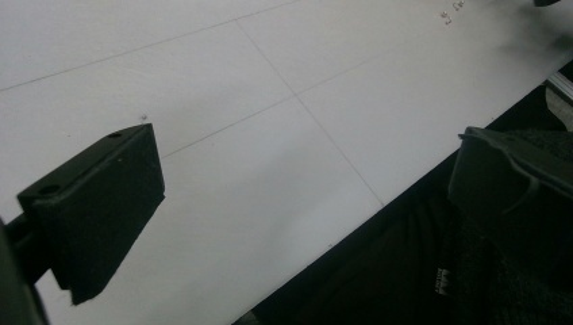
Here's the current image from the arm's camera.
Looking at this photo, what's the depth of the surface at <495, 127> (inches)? The camera is 10.6 inches from the surface at <495, 127>.
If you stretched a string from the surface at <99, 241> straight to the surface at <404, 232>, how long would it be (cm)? Looks like 19.3 centimeters.
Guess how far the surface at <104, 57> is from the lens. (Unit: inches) Estimated at 8.3 inches.
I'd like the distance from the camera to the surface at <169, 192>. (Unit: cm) Approximately 17.8 centimeters.
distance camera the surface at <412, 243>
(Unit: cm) The camera is 20.8 centimeters from the surface at <412, 243>.
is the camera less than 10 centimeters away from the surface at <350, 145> No.
